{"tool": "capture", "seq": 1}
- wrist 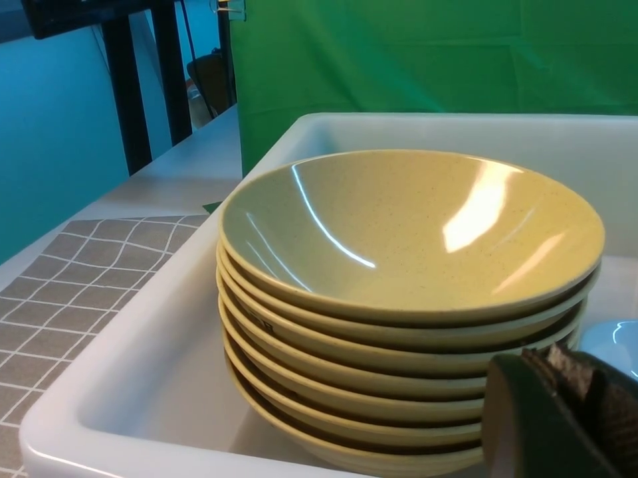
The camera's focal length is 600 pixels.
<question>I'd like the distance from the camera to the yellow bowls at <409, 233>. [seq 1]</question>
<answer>Roughly 17.7 in from the viewpoint.</answer>
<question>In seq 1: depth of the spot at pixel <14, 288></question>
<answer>Around 26.2 in.</answer>
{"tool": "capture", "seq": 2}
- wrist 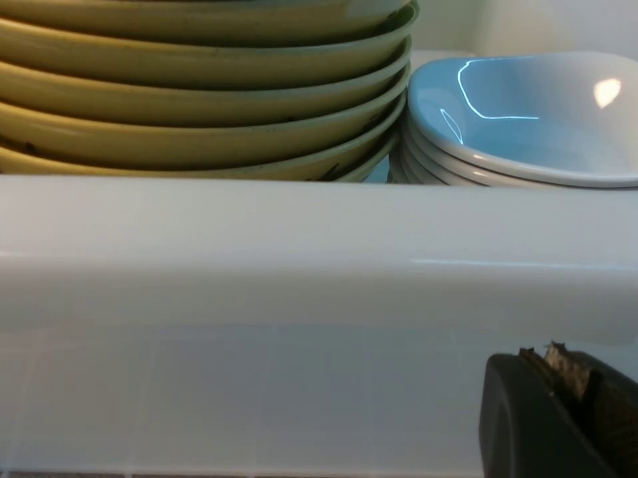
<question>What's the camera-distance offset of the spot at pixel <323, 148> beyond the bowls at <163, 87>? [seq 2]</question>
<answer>The spot at pixel <323, 148> is farther by 1.5 in.</answer>
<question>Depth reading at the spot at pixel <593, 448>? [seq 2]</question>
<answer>It's about 3.5 in away.</answer>
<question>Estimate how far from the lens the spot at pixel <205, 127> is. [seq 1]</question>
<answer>47.7 in.</answer>
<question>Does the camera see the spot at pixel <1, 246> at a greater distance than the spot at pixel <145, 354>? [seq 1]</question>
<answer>Yes.</answer>
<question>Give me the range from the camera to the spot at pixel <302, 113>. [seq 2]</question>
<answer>I'd estimate 8.5 in.</answer>
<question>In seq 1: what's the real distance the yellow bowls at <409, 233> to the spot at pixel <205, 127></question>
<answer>Estimated: 33.3 in.</answer>
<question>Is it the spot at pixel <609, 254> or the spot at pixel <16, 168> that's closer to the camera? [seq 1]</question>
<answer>It's the spot at pixel <609, 254>.</answer>
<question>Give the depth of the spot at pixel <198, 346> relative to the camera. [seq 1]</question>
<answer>14.8 in from the camera.</answer>
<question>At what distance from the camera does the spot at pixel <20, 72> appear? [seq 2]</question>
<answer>I'd estimate 7.6 in.</answer>
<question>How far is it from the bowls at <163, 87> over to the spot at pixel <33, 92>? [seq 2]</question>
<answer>Close to 1.7 in.</answer>
